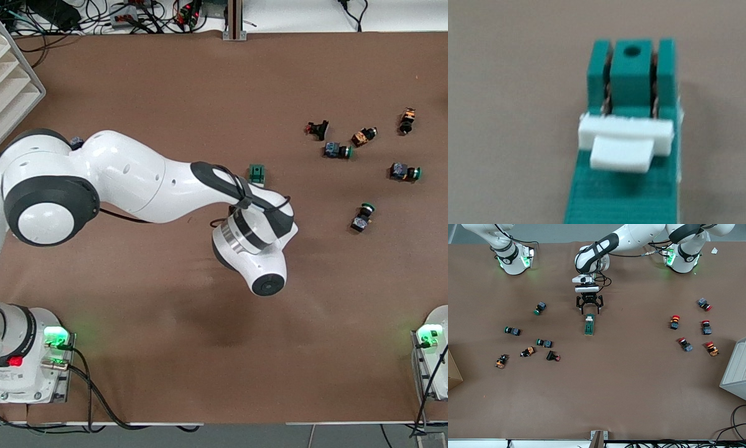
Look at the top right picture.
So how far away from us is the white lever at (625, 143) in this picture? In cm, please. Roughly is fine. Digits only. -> 16
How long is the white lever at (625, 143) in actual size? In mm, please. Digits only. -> 37
